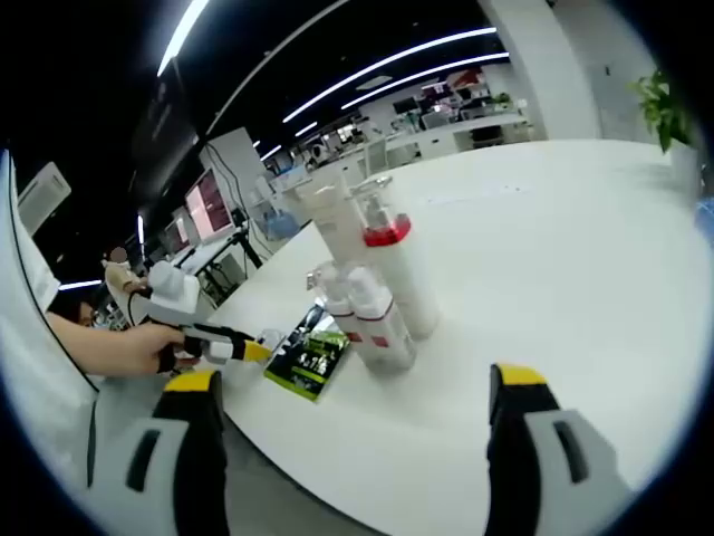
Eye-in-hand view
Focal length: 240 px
Prompt: Depth of point (x=366, y=72) from the viewer? Roughly is fine.
Response: about 3.57 metres

Prompt: What distance is there between point (x=282, y=367) and point (x=366, y=72)? Roughly is fine.
Response: about 5.28 metres

Prompt: Which is the more distant of point (x=282, y=367) and point (x=372, y=192)?
Response: point (x=282, y=367)

Prompt: At what distance from the camera does point (x=441, y=343) appear? Roughly is fine.
Response: about 0.22 metres

Prompt: Tell me if point (x=357, y=399) is nearer to the camera than 0.34 metres.
Response: yes

